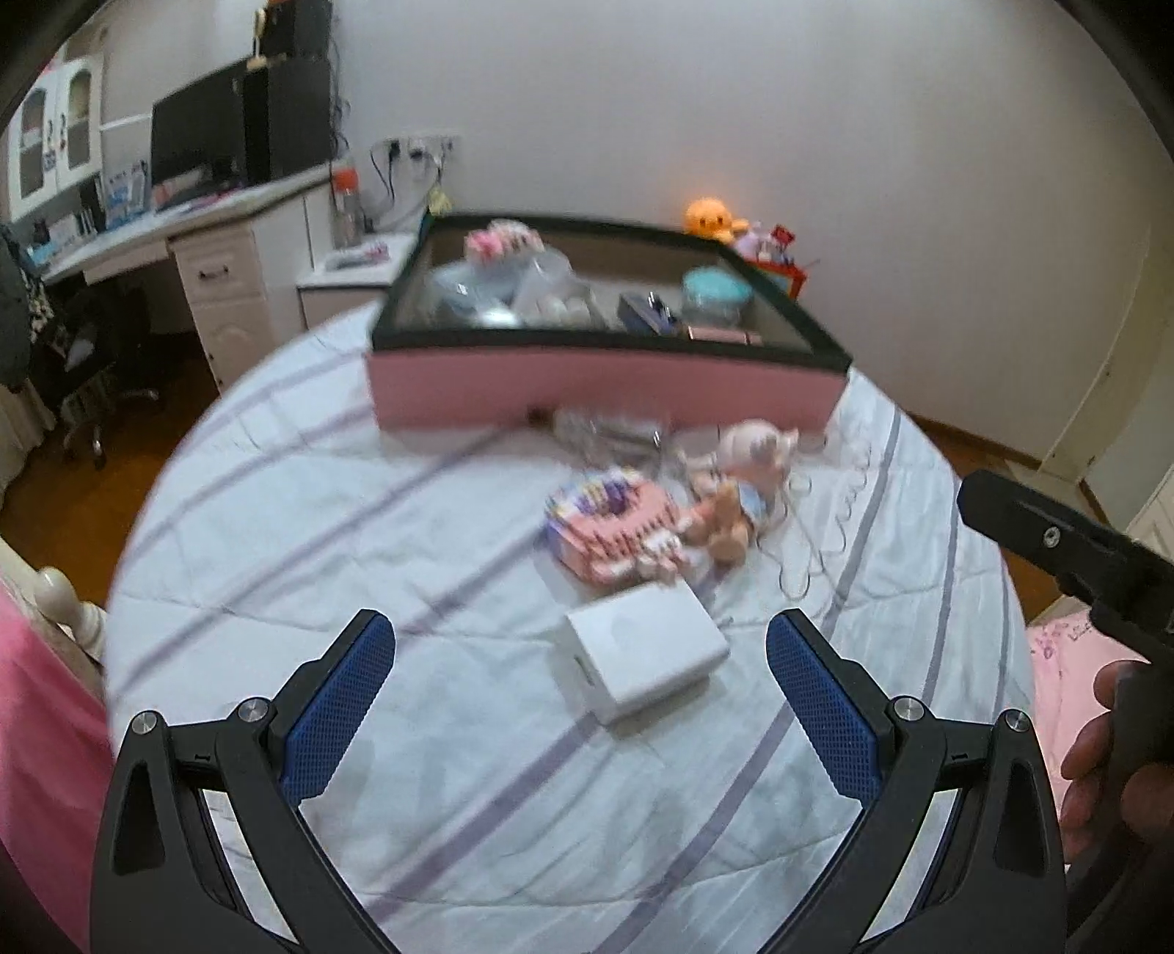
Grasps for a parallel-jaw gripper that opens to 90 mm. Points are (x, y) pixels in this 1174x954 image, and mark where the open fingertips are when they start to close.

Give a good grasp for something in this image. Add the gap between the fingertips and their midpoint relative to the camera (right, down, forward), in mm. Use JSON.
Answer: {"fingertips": [[580, 454], [722, 583]], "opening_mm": 89, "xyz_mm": [30, 14, 193]}

